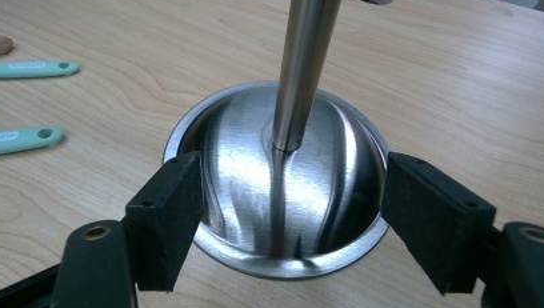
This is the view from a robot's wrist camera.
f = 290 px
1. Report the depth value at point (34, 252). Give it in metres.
0.14 metres
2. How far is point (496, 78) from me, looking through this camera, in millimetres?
261 millimetres
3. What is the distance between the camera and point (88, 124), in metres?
0.19 metres
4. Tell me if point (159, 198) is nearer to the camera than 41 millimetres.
no
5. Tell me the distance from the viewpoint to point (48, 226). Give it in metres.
0.15 metres
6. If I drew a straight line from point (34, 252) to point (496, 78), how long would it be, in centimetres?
36 centimetres
